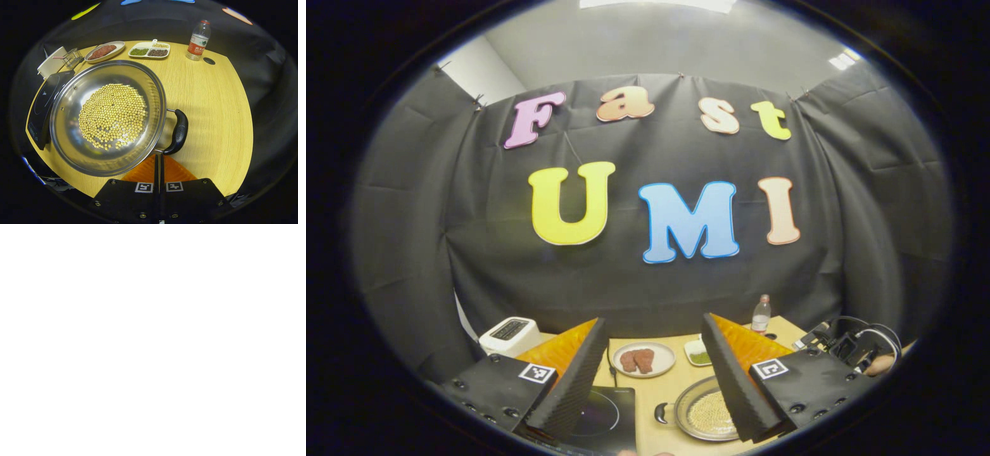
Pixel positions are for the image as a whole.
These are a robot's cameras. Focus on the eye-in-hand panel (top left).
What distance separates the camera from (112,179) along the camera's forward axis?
2.58 inches

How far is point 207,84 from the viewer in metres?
0.254

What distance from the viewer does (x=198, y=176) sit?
5.89 inches

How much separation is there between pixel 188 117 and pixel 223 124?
10.1cm

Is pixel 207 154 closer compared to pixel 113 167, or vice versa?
pixel 113 167

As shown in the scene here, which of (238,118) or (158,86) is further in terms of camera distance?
(238,118)

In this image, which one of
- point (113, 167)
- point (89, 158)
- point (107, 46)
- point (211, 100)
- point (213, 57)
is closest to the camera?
point (113, 167)

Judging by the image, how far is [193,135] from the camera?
0.636 feet

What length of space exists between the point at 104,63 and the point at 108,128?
19.2cm

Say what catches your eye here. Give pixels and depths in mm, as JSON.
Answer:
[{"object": "pot", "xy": [107, 116], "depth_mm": 212}]

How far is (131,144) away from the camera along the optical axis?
0.182m

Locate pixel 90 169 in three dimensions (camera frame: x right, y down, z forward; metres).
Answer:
(-0.103, 0.108, 0.121)

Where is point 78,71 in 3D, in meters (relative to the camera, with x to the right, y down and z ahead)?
(-0.330, -0.211, 0.342)

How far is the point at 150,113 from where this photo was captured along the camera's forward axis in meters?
0.199

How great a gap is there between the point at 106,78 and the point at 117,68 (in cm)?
4.8

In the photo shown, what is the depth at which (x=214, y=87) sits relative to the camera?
24.9 cm

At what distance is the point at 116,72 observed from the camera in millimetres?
232

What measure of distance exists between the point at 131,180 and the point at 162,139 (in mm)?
130
